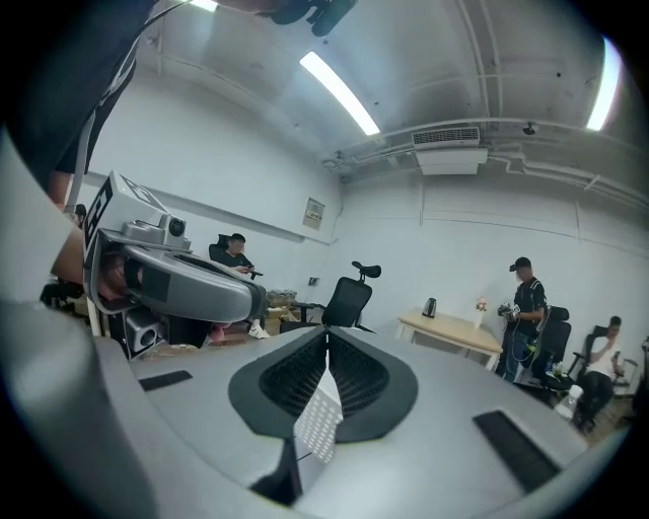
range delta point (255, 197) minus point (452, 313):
45 centimetres
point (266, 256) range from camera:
259 centimetres
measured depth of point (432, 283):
206 centimetres
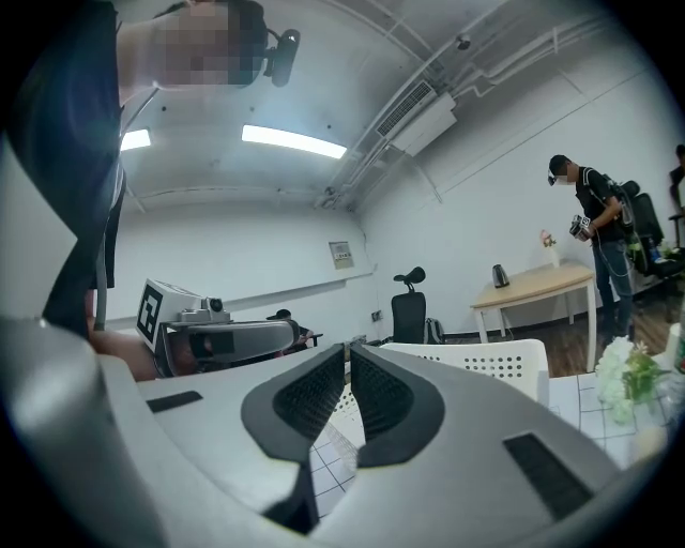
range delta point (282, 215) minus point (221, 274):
76 centimetres
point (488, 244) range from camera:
170 centimetres
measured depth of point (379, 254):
337 centimetres
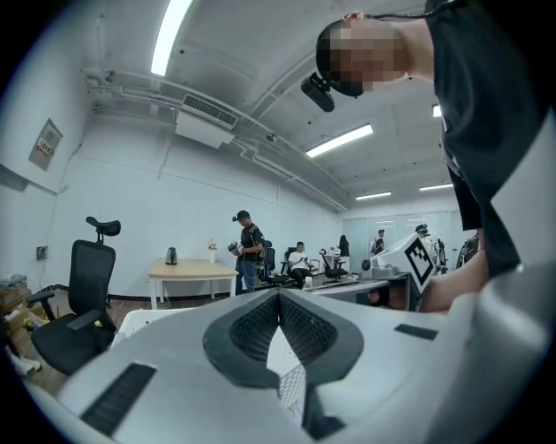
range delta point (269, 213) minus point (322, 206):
-180 centimetres
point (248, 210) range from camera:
292 centimetres
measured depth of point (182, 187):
202 centimetres
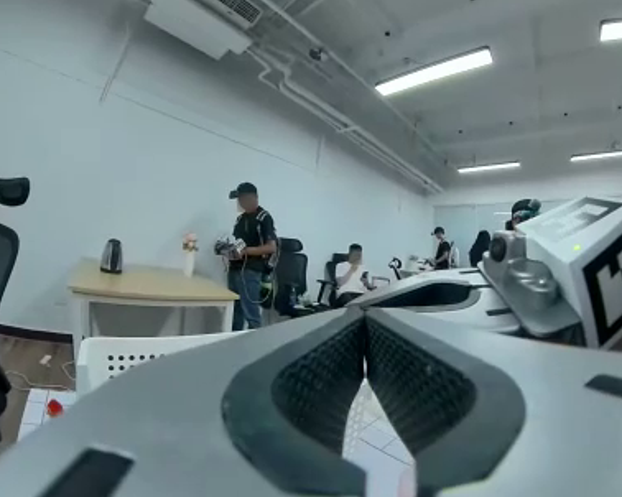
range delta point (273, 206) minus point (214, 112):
65 centimetres
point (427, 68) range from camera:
173 centimetres
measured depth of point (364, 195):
418 centimetres
